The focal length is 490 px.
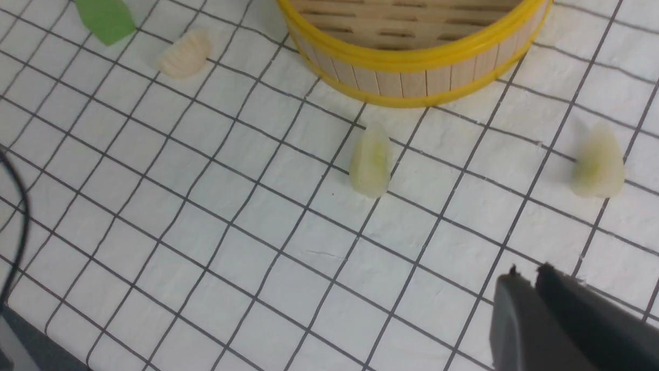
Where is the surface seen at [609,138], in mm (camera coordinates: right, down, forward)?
(194, -32, 339)

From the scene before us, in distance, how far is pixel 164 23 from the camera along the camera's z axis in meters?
0.478

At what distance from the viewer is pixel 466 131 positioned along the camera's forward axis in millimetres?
378

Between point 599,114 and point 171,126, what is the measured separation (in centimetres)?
34.8

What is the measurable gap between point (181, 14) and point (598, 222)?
0.403 metres

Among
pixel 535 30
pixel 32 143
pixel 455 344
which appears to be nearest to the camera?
pixel 455 344

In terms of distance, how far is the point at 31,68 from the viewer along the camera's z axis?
0.502m

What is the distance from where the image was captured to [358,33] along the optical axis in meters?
0.393

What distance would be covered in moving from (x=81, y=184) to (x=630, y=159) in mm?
444

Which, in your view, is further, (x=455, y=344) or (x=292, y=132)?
(x=292, y=132)

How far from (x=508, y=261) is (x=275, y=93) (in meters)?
0.233

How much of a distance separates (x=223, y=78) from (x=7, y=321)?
319 millimetres

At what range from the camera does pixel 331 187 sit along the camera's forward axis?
1.266ft

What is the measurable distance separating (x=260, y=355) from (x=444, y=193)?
0.591 feet

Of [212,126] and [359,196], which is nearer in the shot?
[359,196]

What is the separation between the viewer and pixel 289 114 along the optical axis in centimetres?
41.5

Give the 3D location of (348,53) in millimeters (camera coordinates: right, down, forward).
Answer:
(14, -93, 347)

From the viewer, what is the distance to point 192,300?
382mm

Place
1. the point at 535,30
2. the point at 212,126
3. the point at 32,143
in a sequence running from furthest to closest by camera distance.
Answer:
1. the point at 32,143
2. the point at 212,126
3. the point at 535,30

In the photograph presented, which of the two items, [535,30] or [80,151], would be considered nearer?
[535,30]

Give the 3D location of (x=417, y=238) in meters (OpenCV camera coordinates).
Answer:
(0.065, 0.039, 0.359)

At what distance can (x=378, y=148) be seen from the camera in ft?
1.196

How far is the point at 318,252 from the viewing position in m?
0.372
